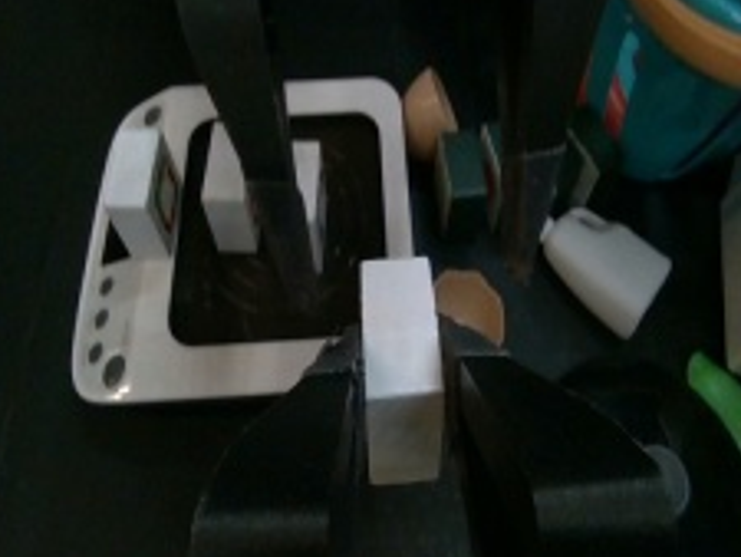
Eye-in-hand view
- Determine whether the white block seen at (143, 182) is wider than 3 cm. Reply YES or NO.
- YES
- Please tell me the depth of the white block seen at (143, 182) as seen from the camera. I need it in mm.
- 268 mm
